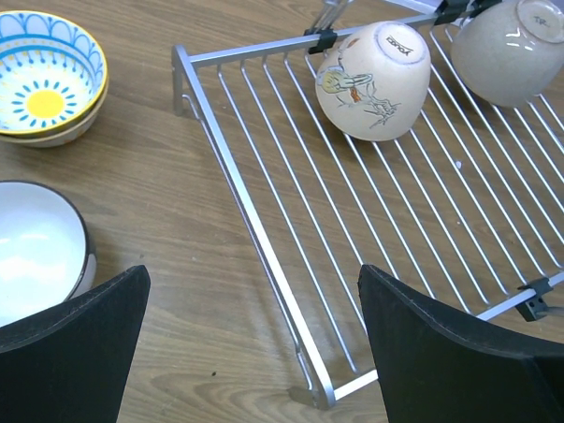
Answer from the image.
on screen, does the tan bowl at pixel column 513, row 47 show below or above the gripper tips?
The tan bowl at pixel column 513, row 47 appears above the gripper tips in the picture.
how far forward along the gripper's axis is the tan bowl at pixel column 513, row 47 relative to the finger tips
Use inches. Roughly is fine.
Something like 11 inches.
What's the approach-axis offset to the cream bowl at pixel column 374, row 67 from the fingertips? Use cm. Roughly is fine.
Something like 22 centimeters.
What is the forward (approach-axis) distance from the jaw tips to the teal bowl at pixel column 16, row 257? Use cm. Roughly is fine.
9 centimeters or so.
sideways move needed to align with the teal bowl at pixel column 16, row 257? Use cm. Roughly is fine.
19 centimeters left.
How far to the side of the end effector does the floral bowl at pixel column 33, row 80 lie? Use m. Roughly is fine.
For the floral bowl at pixel column 33, row 80: 0.21 meters left.
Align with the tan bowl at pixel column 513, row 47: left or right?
I'd say right.
